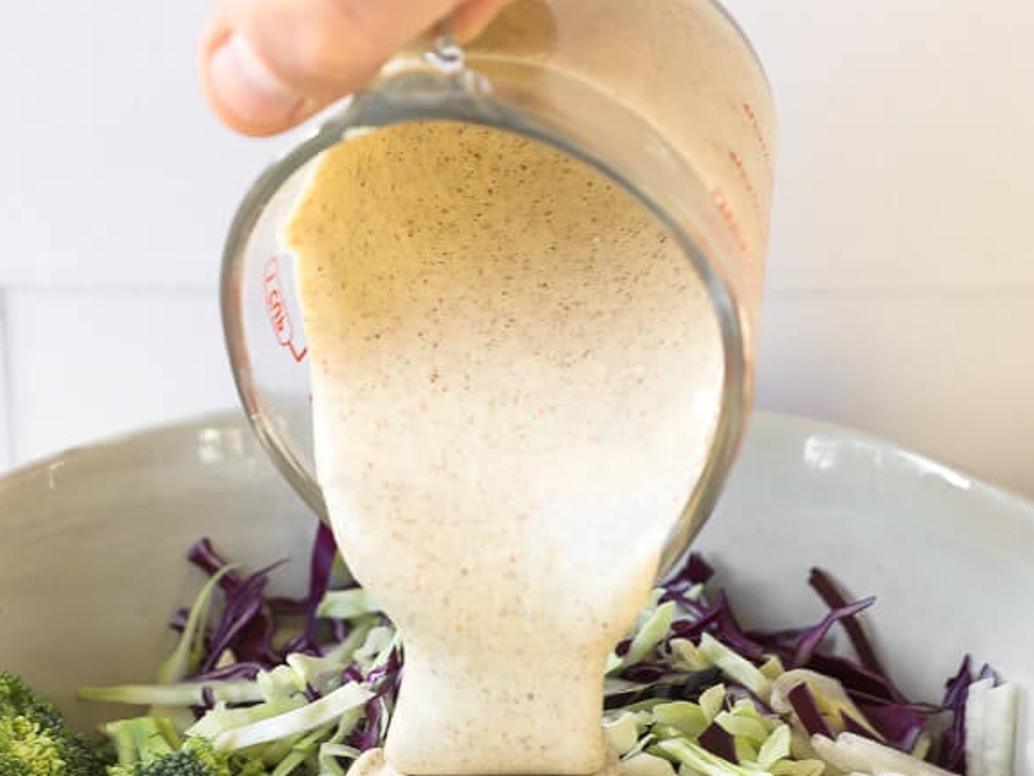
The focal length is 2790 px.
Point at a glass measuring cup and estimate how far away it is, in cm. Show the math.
Pixel: (571, 99)
Endpoints: (227, 327), (762, 73)
Size in pixels = sqrt((762 - 227)^2 + (327 - 73)^2) = 592 px
Real size ≈ 10.4 cm
Distance from the camera = focal length * real size / size in pixels = 2790 * 10.4 / 592 = 49.0 cm
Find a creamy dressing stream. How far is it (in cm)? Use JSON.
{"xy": [485, 527], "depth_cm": 52.7}
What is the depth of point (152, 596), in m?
0.641
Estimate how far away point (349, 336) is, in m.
0.525
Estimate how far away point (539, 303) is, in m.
0.530
